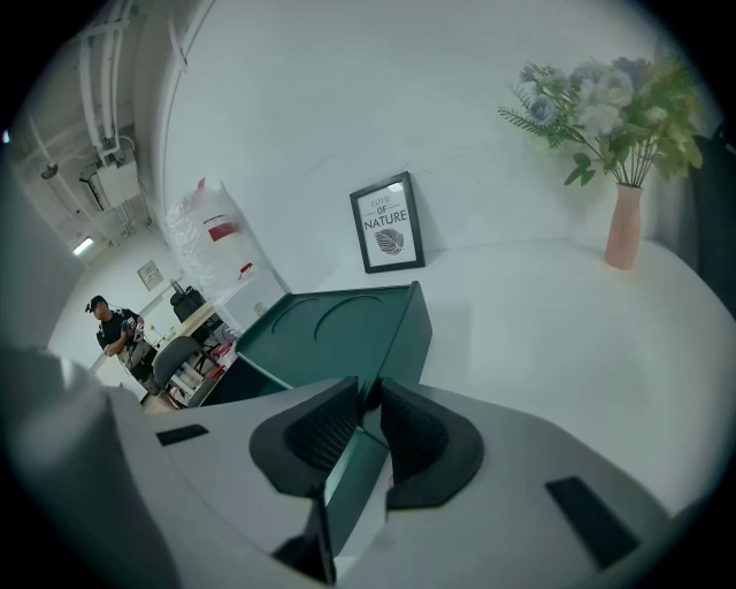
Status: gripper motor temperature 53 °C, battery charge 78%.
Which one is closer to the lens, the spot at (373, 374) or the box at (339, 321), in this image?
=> the spot at (373, 374)
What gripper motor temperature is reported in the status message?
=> The reported gripper motor temperature is 53 °C.
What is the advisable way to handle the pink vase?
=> Grip its body gently, keeping it upright.
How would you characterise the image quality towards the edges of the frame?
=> The edges are strongly curved by the wide-angle lens and fade into black at the corners.
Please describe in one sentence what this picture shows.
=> A fisheye view past a gripper's dark fingertips shows a white surface with a dark green box-like object, a framed print and a vase of flowers, while a person in a cap is visible in the room beyond.
